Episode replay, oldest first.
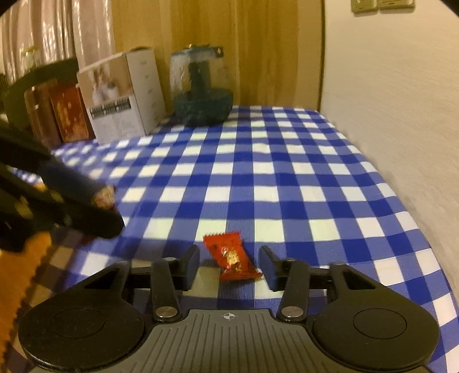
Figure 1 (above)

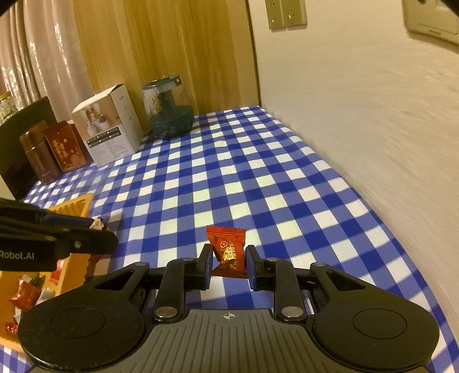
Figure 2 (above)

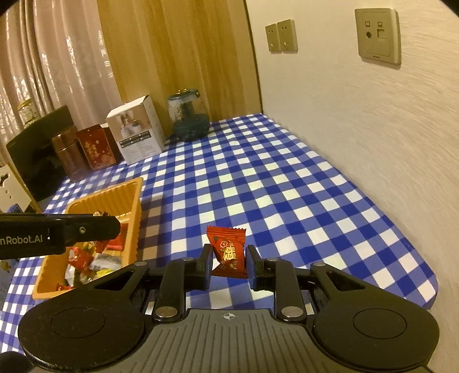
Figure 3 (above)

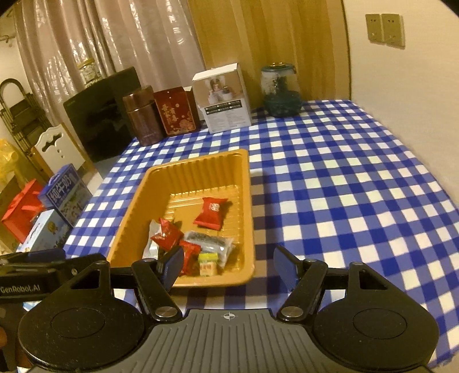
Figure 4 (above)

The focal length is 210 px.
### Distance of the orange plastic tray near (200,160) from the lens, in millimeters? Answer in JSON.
{"answer_mm": 414}

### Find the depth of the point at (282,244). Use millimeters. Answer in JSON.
{"answer_mm": 303}

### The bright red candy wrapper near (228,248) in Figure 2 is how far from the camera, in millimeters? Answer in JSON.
{"answer_mm": 144}

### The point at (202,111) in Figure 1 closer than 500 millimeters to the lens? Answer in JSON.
{"answer": true}

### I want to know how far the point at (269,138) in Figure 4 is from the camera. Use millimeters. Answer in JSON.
{"answer_mm": 545}

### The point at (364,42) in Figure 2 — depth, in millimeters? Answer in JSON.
{"answer_mm": 172}

